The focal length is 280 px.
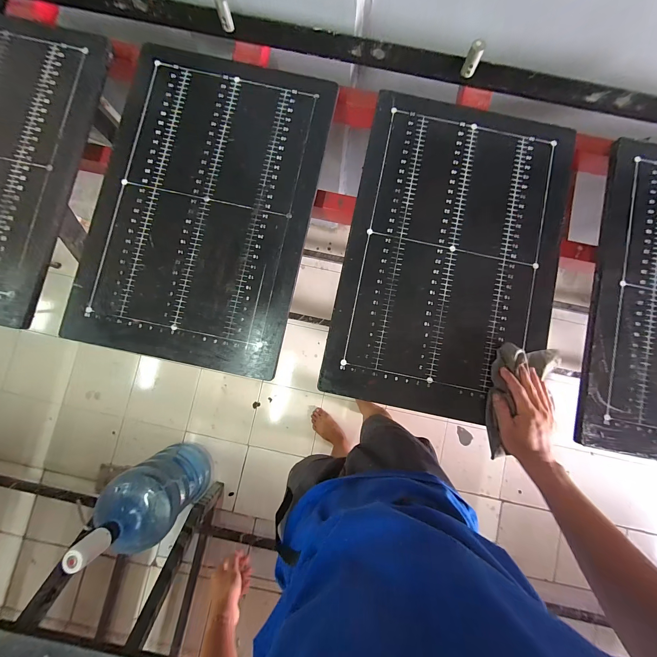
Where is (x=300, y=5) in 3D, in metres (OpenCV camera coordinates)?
(-0.056, -0.644, 0.557)

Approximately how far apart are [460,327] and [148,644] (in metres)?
1.960

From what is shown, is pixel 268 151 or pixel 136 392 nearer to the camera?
pixel 268 151

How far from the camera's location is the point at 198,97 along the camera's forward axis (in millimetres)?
549

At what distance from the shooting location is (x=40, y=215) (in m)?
0.531

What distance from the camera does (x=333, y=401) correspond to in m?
1.395

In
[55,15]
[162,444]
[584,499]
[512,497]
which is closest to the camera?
[584,499]

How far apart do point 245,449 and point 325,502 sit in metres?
1.054

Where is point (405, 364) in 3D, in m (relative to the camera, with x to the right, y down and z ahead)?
(0.140, 0.066, 0.507)

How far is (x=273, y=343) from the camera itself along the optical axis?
512mm

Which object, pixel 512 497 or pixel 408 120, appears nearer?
pixel 408 120

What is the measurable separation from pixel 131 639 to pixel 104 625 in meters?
0.708

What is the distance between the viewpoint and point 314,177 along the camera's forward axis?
1.765ft

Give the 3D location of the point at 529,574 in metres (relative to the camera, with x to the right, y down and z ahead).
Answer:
(0.918, 1.120, 1.274)

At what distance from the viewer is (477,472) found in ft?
4.571

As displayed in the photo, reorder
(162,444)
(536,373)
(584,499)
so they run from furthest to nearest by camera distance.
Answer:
1. (162,444)
2. (536,373)
3. (584,499)

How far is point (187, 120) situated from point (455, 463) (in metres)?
1.650

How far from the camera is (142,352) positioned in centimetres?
50.8

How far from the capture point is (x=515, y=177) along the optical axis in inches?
21.43

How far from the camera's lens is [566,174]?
546 mm

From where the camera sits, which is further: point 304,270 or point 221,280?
point 304,270

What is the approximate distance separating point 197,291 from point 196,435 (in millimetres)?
1141

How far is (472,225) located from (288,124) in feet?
1.337
